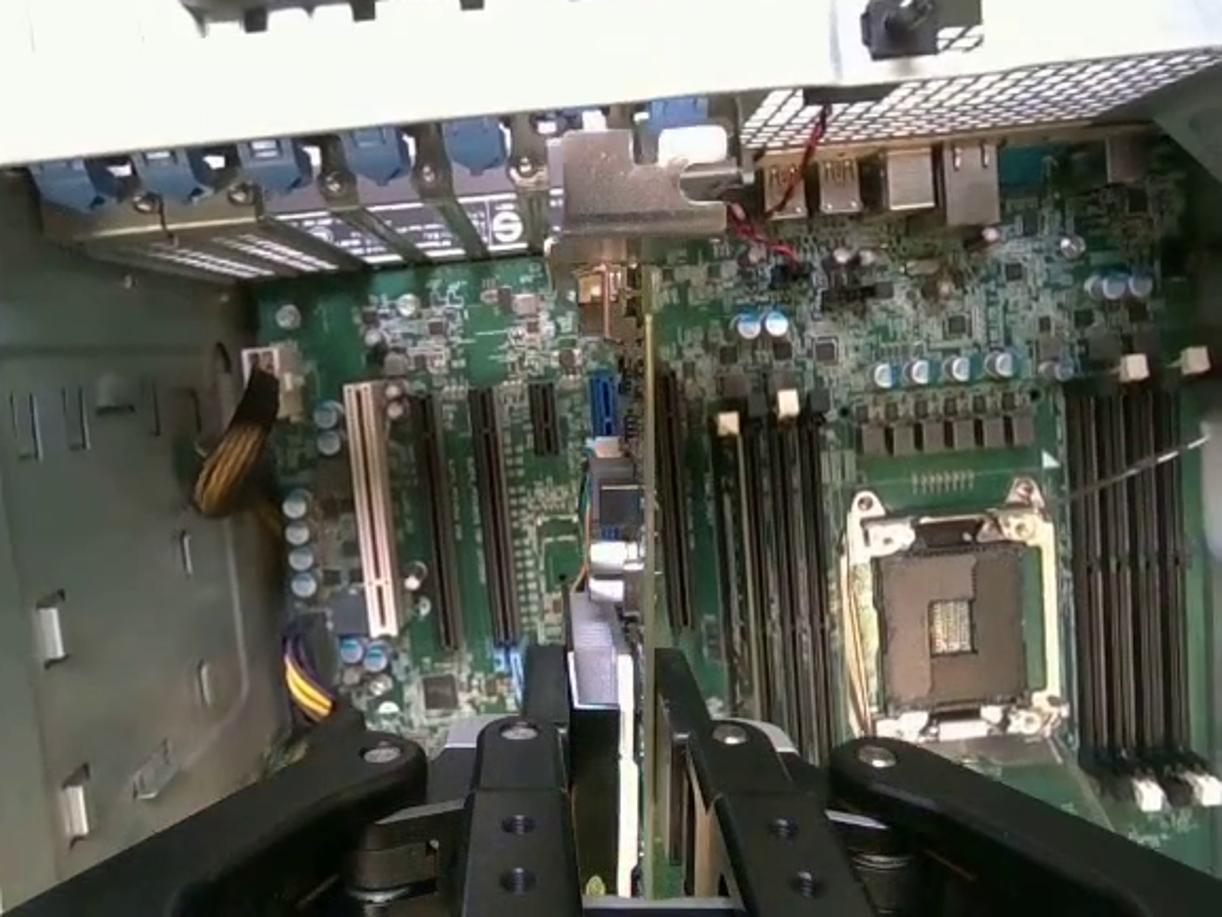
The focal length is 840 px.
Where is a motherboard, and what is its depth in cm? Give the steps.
Position in the image: (899, 439)
Edge pixels: (283, 528), (1200, 504)
Span in pixels = √((1200 − 283)² + (528 − 504)²) = 917 px
Actual span ≈ 31.8 cm
Distance from the camera = focal length × actual span / span in pixels = 840 × 31.8 / 917 = 29.1 cm
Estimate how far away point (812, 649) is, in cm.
29.1
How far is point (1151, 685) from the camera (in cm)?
29.1
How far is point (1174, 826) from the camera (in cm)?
29.7
